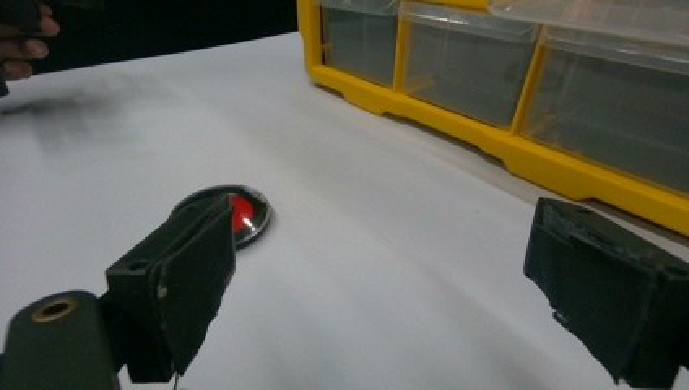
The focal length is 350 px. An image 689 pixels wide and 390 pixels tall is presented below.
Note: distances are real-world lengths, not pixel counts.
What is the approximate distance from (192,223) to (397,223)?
163 mm

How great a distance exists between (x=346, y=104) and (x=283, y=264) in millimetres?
234

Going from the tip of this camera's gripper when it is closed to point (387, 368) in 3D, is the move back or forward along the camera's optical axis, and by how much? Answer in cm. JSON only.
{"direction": "forward", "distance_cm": 3.8}

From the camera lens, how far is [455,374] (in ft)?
0.484

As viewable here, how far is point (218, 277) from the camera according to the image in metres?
0.085

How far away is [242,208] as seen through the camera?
0.225 meters

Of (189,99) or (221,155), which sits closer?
(221,155)

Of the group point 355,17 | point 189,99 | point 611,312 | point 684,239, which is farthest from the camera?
point 189,99

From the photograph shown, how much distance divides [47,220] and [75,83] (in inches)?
11.65

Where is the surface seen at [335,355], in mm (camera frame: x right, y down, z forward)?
(-4, 71, 155)

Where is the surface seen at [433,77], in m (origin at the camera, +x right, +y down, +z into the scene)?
(0.078, -0.103, 0.309)

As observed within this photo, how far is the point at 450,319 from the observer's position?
0.169 metres

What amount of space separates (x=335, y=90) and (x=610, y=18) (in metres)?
0.276

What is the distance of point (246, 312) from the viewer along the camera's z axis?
17.3 cm

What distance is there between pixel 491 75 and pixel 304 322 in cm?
22.5

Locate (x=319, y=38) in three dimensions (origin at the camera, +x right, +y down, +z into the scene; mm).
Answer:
(-28, -178, 401)

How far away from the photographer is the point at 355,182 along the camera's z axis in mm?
263

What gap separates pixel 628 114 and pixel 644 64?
0.108 ft

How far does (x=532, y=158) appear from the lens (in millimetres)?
255

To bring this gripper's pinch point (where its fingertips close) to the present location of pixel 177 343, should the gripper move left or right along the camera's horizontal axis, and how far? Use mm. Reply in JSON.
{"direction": "left", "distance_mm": 41}

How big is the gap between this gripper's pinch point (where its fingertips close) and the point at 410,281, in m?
0.089

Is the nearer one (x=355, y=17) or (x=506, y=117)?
(x=506, y=117)

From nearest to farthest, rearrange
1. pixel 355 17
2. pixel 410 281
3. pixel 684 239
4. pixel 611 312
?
pixel 611 312
pixel 410 281
pixel 684 239
pixel 355 17

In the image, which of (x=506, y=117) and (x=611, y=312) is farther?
(x=506, y=117)

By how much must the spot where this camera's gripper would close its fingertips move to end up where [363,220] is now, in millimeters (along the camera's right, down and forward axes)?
(4, 10, 116)

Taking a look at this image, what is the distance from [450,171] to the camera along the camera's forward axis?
0.275m

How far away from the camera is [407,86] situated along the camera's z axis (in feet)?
1.095
